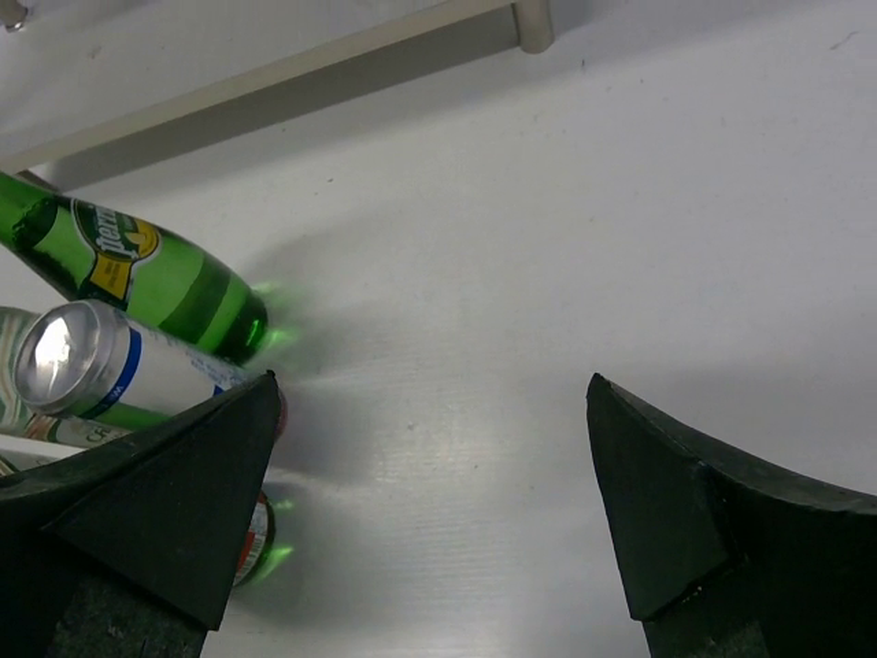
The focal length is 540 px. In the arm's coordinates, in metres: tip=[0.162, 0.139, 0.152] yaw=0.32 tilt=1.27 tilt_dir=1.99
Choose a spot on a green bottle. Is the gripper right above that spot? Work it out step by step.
Green bottle: at (96, 252)
Spot straight below the gripper: (532, 463)
Offset right in the picture ≈ -0.181 m
Offset up in the picture ≈ 0.087 m
Picture right, in the arm's axes = (cos(yaw), sin(yaw)) = (cos(0.32), sin(0.32)) = (0.949, 0.315)
Picture up, in the arm's axes = (-sin(yaw), cos(yaw)) = (-0.315, 0.949)
Move = offset right × picture right + offset up × picture up = -0.181 × (0.949, 0.315) + 0.087 × (-0.315, 0.949) = (-0.199, 0.026) m
Goal = tip + move = (0.162, 0.139) + (-0.199, 0.026) = (-0.037, 0.165) m
Length of the move = √((-0.199)² + 0.026²) = 0.201 m
Lined up (within 0.02 m)? 0.201 ≥ 0.02, so no
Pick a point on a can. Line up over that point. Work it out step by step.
Can: at (89, 363)
Spot straight below the gripper: (532, 463)
Offset right in the picture ≈ -0.153 m
Offset up in the picture ≈ 0.027 m
Picture right, in the arm's axes = (cos(yaw), sin(yaw)) = (cos(0.32), sin(0.32)) = (0.949, 0.315)
Picture up, in the arm's axes = (-sin(yaw), cos(yaw)) = (-0.315, 0.949)
Move = offset right × picture right + offset up × picture up = -0.153 × (0.949, 0.315) + 0.027 × (-0.315, 0.949) = (-0.154, -0.023) m
Goal = tip + move = (0.162, 0.139) + (-0.154, -0.023) = (0.008, 0.116) m
Length of the move = √((-0.154)² + (-0.023)²) = 0.156 m
Lined up already (within 0.02 m)? 0.156 ≥ 0.02, so no
